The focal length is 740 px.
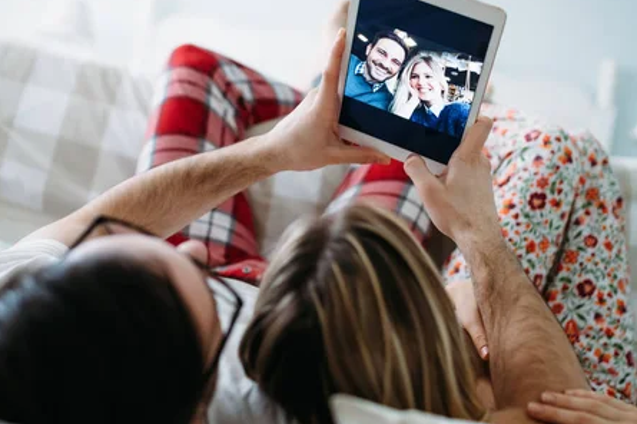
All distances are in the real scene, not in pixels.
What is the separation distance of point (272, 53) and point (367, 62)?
2.22 metres

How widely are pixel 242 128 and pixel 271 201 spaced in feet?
0.53

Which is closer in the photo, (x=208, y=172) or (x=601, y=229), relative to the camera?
(x=208, y=172)

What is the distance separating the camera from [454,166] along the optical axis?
2.96ft

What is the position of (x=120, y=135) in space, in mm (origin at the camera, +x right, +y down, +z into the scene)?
(-430, -167, 1595)

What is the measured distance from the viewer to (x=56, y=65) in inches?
64.4

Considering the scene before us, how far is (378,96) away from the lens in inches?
35.6

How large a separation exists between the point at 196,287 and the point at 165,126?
2.97ft

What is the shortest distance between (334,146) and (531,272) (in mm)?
414

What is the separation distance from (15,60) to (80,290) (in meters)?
1.32

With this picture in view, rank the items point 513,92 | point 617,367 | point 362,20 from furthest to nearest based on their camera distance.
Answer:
point 513,92 > point 617,367 > point 362,20

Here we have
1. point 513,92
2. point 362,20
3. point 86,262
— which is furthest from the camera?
point 513,92

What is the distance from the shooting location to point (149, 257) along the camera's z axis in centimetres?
52

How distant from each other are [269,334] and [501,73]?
266 centimetres

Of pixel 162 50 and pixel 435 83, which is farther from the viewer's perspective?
pixel 162 50

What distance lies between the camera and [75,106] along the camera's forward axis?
160 cm

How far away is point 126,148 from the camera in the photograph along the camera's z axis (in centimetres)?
159

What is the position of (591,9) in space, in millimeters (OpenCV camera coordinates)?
(1123, -833, 3061)

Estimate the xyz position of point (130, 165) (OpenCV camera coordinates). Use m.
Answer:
(-0.41, -0.10, 1.59)

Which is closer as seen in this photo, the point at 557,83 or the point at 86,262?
the point at 86,262

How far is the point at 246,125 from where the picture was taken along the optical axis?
154 cm

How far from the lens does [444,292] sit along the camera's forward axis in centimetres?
62

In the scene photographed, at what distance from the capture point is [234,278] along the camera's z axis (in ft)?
3.93
